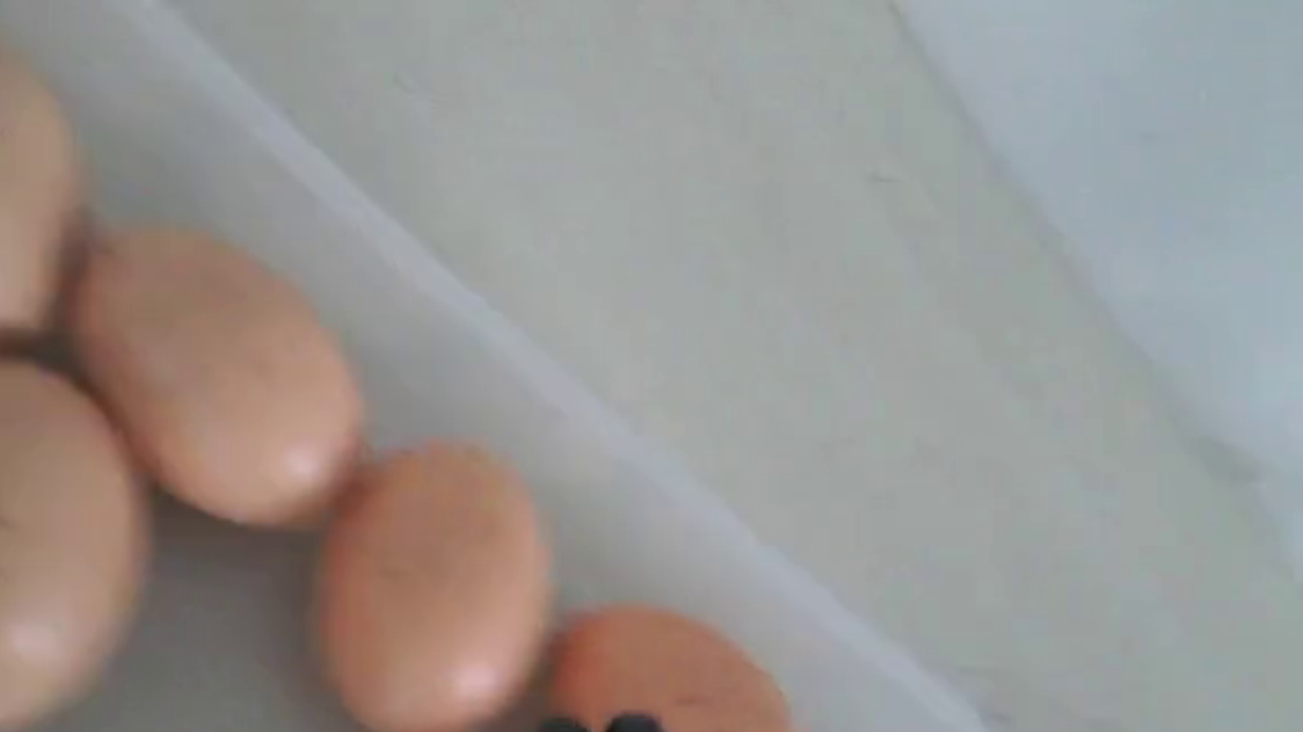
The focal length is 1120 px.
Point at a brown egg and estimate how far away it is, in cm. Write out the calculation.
Location: (12, 494)
Opposite edges: (14, 362), (14, 726)
Apparent size = 726 - 362 = 364 px
Actual size ~ 5.7 cm
Depth = focal length * actual size / apparent size = 1120 * 5.7 / 364 = 17.5 cm
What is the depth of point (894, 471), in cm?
31.6
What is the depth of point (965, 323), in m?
0.346
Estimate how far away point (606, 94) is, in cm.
29.6
